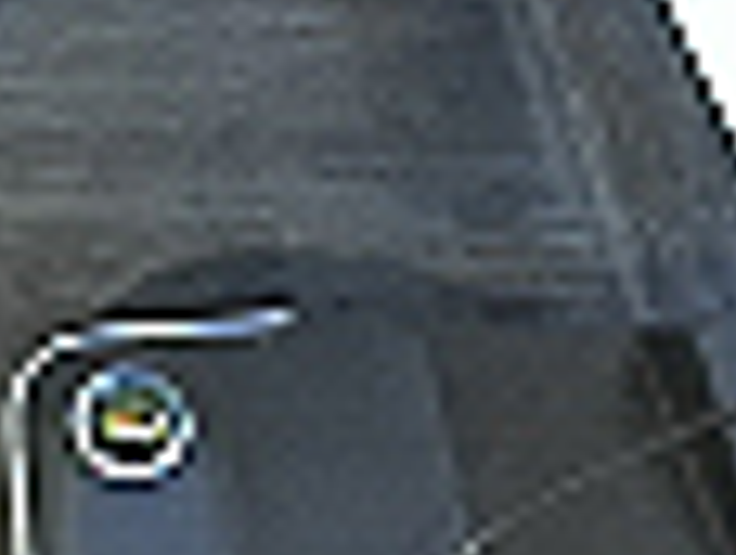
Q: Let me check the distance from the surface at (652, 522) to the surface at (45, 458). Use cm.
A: ~35.6 cm
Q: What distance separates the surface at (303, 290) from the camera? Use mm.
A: ~935 mm
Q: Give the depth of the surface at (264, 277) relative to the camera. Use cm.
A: ~92.7 cm
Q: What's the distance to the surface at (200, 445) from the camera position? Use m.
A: ~0.566 m
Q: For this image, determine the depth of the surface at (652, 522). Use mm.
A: ~679 mm
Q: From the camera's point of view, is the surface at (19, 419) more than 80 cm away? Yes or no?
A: no
